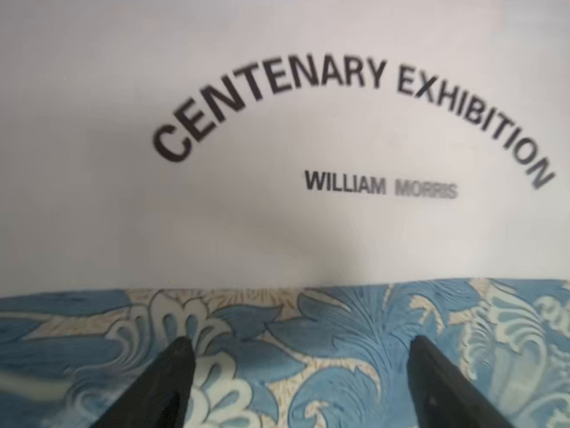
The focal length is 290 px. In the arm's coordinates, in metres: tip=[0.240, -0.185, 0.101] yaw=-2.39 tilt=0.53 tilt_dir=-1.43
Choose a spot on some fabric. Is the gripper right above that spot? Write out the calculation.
Fabric: pixel (562, 348)
Spot straight below the gripper: (281, 312)
Offset right in the image ≈ 0.154 m
Offset up in the image ≈ -0.034 m
Image right, in the arm's axes = (cos(yaw), sin(yaw)) = (cos(-2.39), sin(-2.39)) = (-0.731, -0.683)
Image up, in the arm's axes = (-sin(yaw), cos(yaw)) = (0.683, -0.731)
Move = offset right · image right + offset up · image up = 0.154 · (-0.731, -0.683) + (-0.034) · (0.683, -0.731) = (-0.136, -0.080) m
New position = tip + move = (0.240, -0.185) + (-0.136, -0.080) = (0.104, -0.265) m
Distance to move = √((-0.136)² + (-0.080)²) = 0.158 m
Lined up (within 0.02 m)? 0.158 ≥ 0.02, so no
